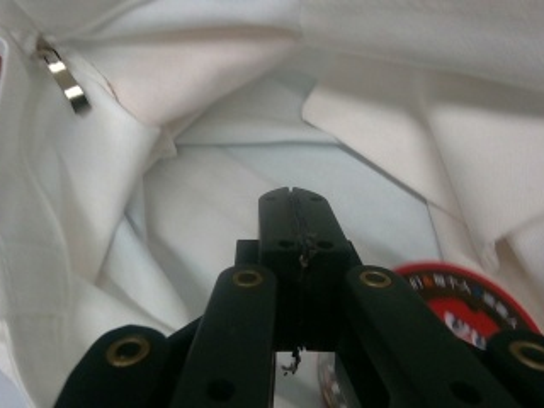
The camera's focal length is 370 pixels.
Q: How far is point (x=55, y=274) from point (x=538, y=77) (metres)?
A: That's roughly 0.193 m.
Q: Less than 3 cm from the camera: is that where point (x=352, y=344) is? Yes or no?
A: No
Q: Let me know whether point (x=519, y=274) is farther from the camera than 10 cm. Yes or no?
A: Yes
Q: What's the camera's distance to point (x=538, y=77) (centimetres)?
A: Approximately 14.2 cm.
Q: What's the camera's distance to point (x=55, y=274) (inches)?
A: It's 5.2 in away.
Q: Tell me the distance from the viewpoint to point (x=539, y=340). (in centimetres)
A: It's roughly 6.1 cm from the lens.
